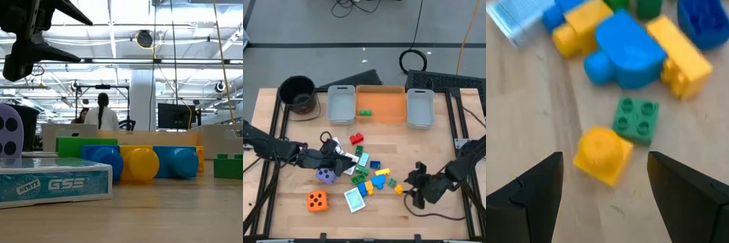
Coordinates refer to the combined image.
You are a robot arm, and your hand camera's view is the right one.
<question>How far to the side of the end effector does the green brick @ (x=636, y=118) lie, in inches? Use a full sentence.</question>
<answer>Laterally, the green brick @ (x=636, y=118) lies away from the gripper tips by 1.2 in to the right.</answer>
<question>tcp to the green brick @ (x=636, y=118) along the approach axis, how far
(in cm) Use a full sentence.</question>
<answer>Measured along the approach axis, the fingertips are short of the green brick @ (x=636, y=118) by 6.1 cm.</answer>
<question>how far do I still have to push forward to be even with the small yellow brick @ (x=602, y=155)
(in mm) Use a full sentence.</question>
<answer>Moving straight along its axis, the tool tip reaches the level of the small yellow brick @ (x=602, y=155) after 14 mm.</answer>
